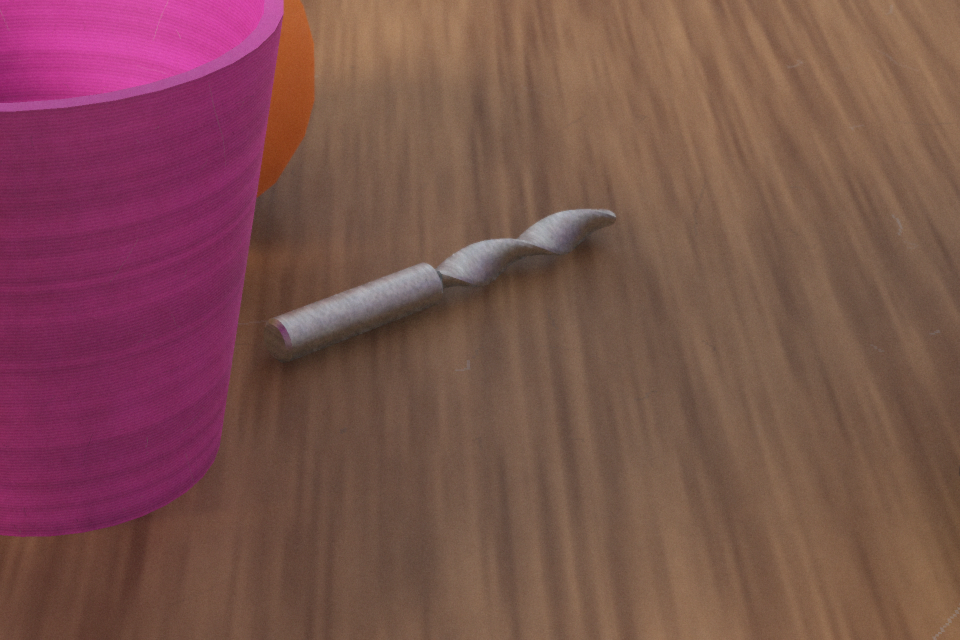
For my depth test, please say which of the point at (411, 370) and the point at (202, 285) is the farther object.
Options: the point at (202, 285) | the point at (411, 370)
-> the point at (411, 370)
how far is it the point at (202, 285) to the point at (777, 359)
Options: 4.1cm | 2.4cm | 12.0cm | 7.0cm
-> 12.0cm
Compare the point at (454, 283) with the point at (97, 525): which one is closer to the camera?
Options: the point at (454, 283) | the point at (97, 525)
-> the point at (97, 525)
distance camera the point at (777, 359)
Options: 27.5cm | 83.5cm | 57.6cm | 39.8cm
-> 39.8cm
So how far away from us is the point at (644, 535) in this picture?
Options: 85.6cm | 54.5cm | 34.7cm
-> 34.7cm
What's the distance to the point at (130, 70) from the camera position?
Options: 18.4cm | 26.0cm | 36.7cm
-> 36.7cm
